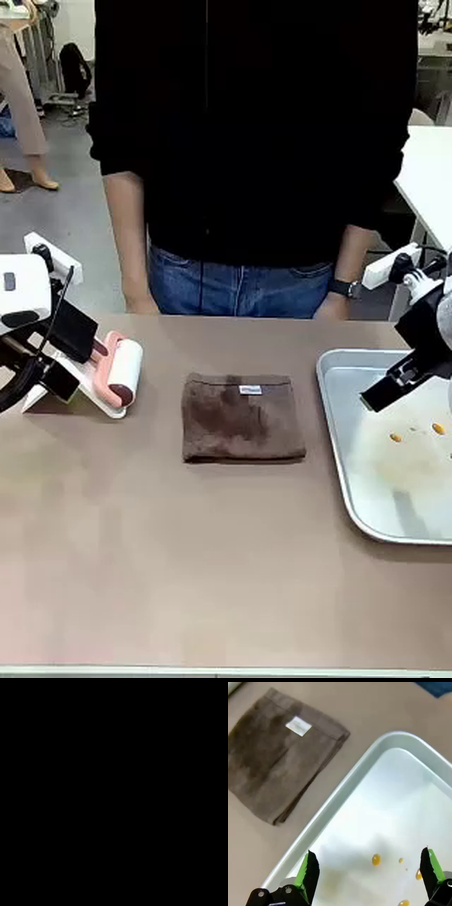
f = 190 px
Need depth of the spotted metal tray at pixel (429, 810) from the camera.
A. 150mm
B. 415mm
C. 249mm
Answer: C
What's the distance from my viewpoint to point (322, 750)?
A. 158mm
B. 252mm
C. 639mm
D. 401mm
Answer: B
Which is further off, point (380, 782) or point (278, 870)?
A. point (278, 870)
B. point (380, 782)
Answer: B
